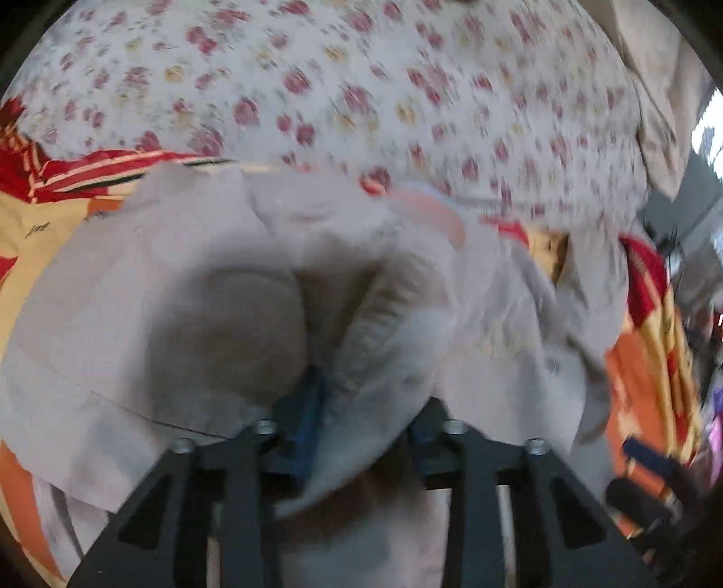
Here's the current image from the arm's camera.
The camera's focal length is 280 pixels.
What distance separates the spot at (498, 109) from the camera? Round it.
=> Close to 11 in.
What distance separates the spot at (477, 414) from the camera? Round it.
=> Close to 6 in.
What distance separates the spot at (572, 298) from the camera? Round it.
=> Close to 10 in.
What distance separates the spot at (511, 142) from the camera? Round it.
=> Close to 11 in.
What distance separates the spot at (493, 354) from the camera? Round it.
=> Close to 7 in.
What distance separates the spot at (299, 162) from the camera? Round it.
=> Close to 10 in.
